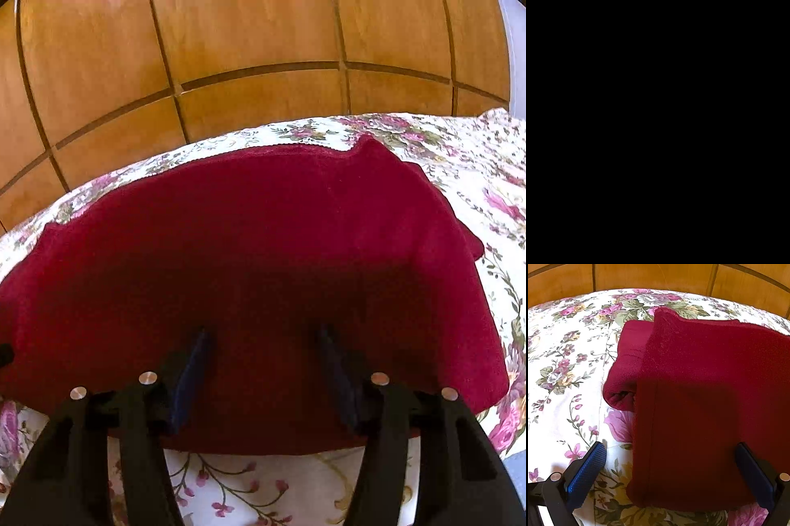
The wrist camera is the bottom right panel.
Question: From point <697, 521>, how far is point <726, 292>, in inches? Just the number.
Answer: 24.0

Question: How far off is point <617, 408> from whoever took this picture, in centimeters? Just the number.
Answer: 12.8

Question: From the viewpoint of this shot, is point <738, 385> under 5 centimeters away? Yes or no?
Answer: No

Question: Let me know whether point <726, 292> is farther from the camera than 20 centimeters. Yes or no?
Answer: Yes

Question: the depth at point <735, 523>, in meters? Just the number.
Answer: 0.074

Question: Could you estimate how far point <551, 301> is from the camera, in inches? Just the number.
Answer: 15.2

